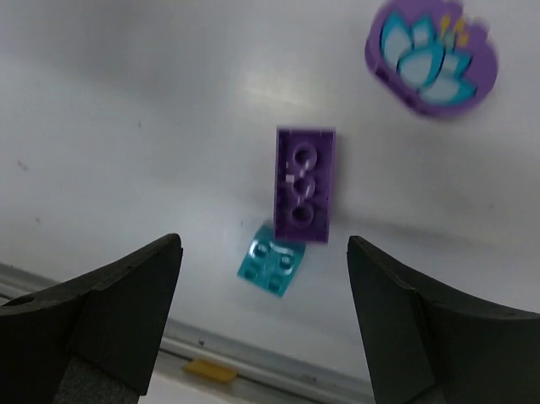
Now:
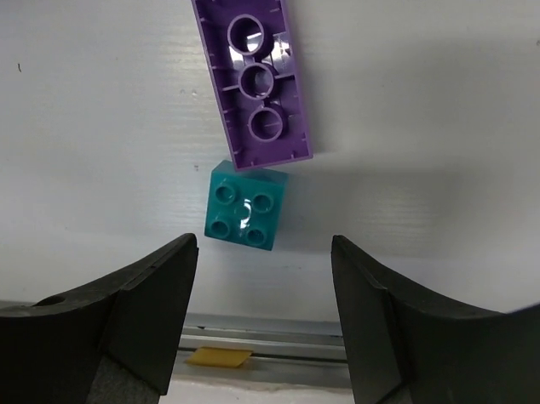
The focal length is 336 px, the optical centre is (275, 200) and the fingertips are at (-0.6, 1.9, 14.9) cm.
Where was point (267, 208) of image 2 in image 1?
[287, 269]
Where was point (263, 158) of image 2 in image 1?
[294, 235]
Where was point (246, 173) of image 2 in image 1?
[279, 241]
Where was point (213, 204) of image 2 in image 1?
[249, 255]
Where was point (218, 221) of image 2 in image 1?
[250, 269]
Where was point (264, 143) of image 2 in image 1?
[297, 225]
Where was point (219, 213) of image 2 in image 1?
[252, 263]
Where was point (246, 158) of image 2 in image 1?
[282, 231]
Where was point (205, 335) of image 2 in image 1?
[202, 350]
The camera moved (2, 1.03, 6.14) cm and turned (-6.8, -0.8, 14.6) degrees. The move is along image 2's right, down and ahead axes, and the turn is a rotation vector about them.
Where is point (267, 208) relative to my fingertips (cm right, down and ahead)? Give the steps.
In image 1: (287, 269)
Lens distortion: small
With the camera's turn undone = (287, 269) rotated by (6.8, 0.8, -14.6) degrees = (303, 223)
Parallax in x = 303 - 267 = 36 px
Pixels from centre = 303 - 275 = 28 px
Depth = (focal length · move right - pixels from centre · move ahead) / parallax = (336 · 2 - 28 · 6.14) / 36 = (672 - 171.92) / 36 = 500.08 / 36 = 13.9 cm
Right of the camera = (x - centre x) · depth / focal length = (267 - 275) · 13.9 / 336 = -0.3 cm
Down from the camera = (y - centre y) · depth / focal length = (208 - 200) · 13.9 / 336 = 0.3 cm
From the fingertips = (right, down, depth) - fingertips = (-0.3, 0.3, 13.9) - (-0.6, 1.9, 14.9) = (0.3, -1.6, -1.0) cm
Between the fingers? maybe
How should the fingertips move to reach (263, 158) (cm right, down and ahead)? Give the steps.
In image 1: (294, 235)
Lens distortion: small
With the camera's turn undone = (294, 235) rotated by (6.8, 0.8, -14.6) degrees = (302, 189)
Parallax in x = 302 - 263 = 39 px
Pixels from centre = 302 - 275 = 27 px
Depth = (focal length · move right - pixels from centre · move ahead) / parallax = (336 · 2 - 27 · 6.14) / 39 = (672 - 165.78) / 39 = 506.22 / 39 = 13.0 cm
Right of the camera = (x - centre x) · depth / focal length = (263 - 275) · 13.0 / 336 = -0.5 cm
Down from the camera = (y - centre y) · depth / focal length = (158 - 200) · 13.0 / 336 = -1.6 cm
From the fingertips = (right, down, depth) - fingertips = (-0.5, -1.6, 13.0) - (-0.6, 1.9, 14.9) = (0.1, -3.5, -1.9) cm
Between the fingers? no
